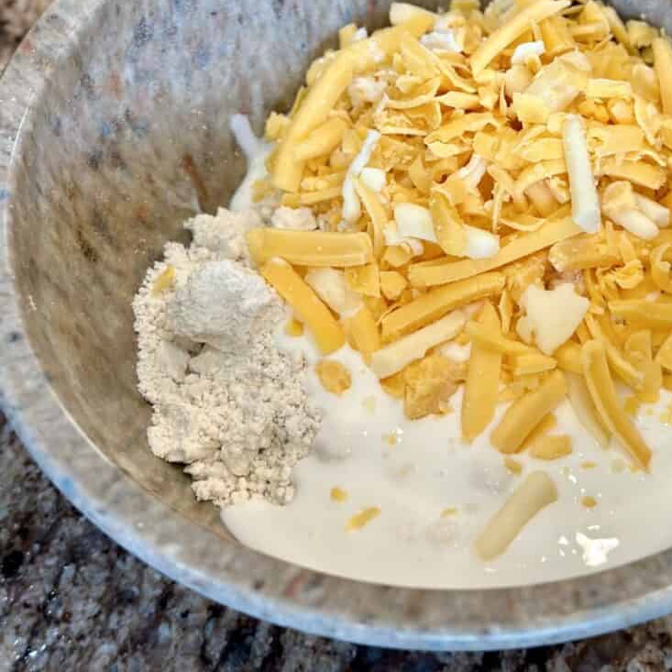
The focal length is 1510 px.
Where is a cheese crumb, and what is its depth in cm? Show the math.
Pixel: (552, 314)
Edges: (535, 345), (572, 284)
Span in the image = sqrt((572 - 535)^2 + (345 - 284)^2) = 71 px
Real span ≈ 1.8 cm
Depth = focal length * real span / span in the image = 1510 * 1.8 / 71 = 38.3 cm
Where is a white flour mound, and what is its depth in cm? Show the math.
Pixel: (221, 369)
Edges: (192, 219), (248, 499)
Span in the image = sqrt((248 - 192)^2 + (499 - 219)^2) = 286 px
Real span ≈ 7.2 cm
Depth = focal length * real span / span in the image = 1510 * 7.2 / 286 = 38.0 cm
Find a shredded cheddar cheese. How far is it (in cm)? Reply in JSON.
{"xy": [525, 227], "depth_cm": 39.3}
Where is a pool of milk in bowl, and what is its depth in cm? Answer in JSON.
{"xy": [473, 488], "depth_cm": 37.4}
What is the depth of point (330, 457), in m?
0.379
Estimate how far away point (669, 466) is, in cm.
37.4
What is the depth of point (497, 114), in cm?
41.3
